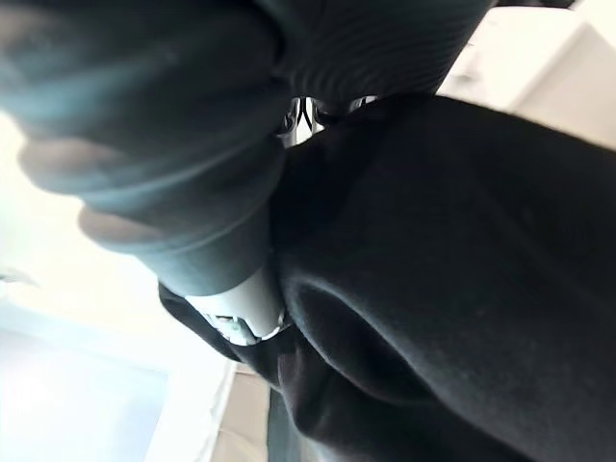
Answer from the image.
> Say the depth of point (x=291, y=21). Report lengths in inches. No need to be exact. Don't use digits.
two inches
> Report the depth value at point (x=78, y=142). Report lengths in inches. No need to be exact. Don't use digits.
two inches
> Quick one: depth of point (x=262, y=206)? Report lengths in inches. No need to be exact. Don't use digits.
three inches
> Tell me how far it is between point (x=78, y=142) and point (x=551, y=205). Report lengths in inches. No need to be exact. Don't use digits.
four inches
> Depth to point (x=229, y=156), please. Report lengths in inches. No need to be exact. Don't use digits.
two inches
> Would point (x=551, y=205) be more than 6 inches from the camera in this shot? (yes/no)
no
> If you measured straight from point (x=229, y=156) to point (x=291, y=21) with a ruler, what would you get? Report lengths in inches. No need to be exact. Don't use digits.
one inch
